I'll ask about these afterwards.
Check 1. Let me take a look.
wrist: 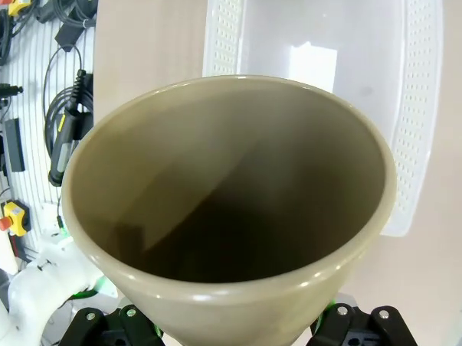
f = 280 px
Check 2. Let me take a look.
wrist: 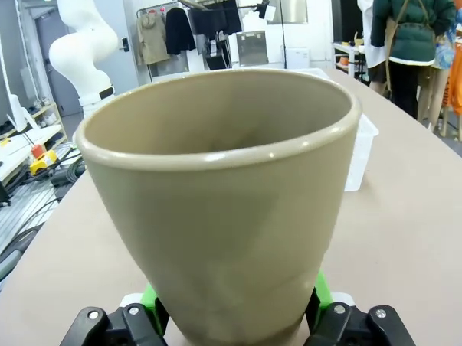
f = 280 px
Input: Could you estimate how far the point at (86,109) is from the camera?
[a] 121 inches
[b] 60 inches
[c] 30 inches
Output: c
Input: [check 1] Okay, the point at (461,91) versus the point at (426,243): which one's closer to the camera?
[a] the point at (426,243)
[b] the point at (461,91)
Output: b
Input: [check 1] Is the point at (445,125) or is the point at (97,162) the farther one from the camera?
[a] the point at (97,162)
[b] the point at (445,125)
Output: b
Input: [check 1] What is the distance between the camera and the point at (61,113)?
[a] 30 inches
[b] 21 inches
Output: b
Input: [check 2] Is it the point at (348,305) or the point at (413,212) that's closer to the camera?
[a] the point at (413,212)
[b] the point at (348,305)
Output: b
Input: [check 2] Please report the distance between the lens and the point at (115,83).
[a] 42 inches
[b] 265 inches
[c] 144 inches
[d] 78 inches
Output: c
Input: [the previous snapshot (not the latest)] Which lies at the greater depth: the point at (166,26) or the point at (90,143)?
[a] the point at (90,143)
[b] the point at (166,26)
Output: b
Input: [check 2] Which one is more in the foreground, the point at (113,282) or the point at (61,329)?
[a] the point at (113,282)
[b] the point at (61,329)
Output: b
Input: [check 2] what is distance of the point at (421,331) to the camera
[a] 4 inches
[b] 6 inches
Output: b
